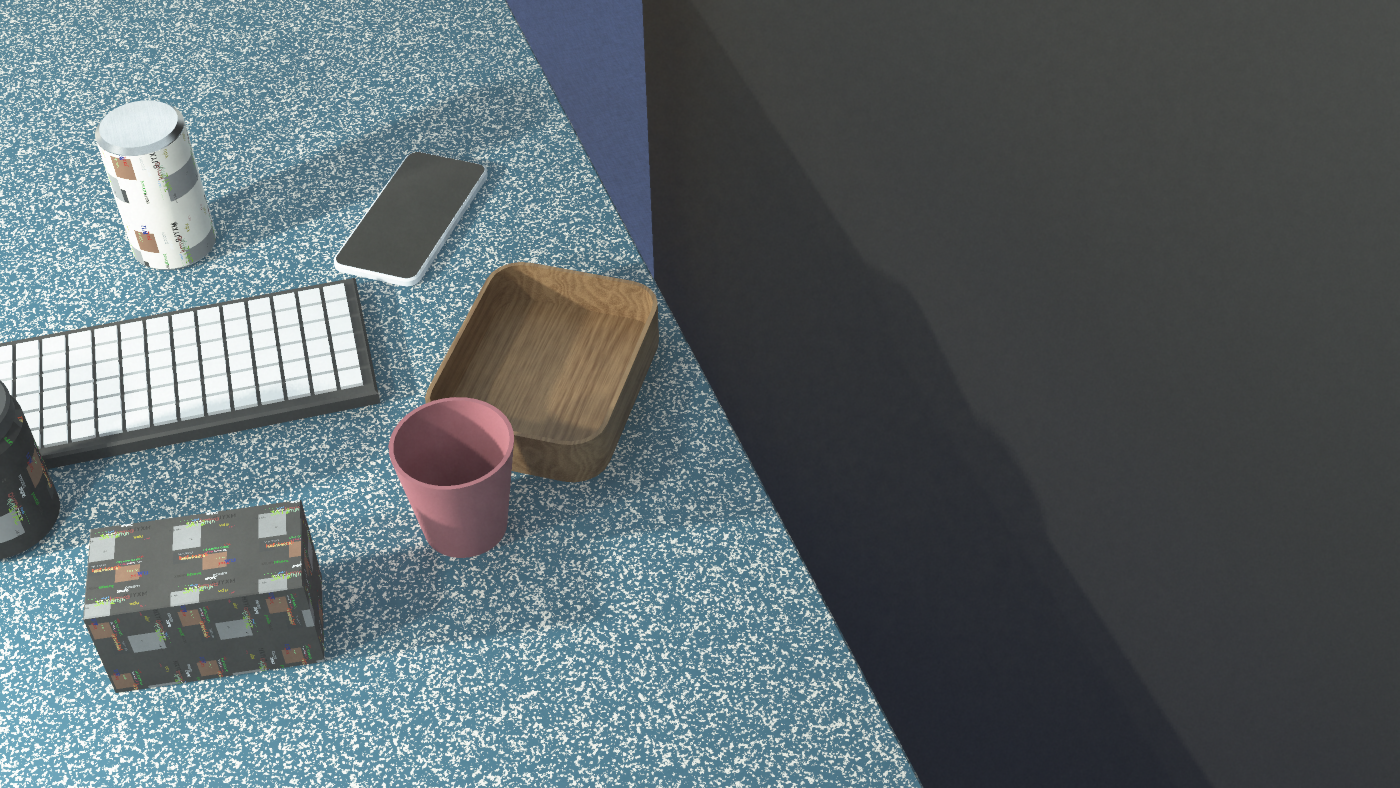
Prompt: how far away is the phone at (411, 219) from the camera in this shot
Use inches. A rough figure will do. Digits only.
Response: 56

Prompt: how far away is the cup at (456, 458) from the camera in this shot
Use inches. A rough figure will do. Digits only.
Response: 47

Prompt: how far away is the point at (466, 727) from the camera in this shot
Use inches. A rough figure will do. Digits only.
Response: 43

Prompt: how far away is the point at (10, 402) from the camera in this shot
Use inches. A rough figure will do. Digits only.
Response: 45

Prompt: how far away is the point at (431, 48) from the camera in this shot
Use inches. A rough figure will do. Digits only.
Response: 63

